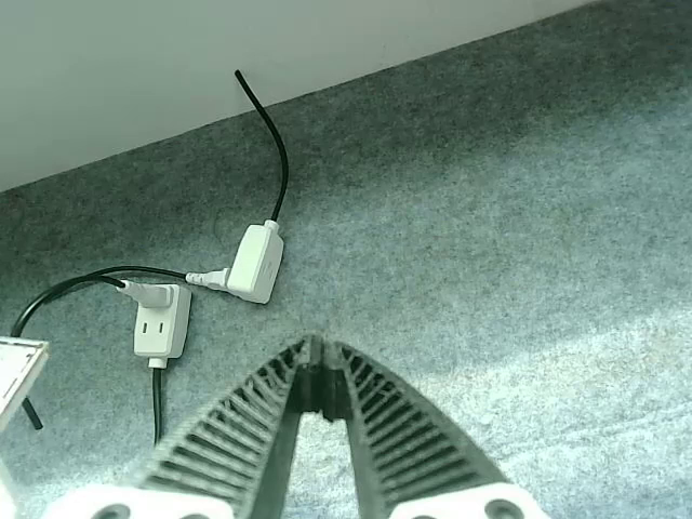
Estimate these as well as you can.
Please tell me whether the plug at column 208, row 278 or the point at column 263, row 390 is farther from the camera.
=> The plug at column 208, row 278 is deeper.
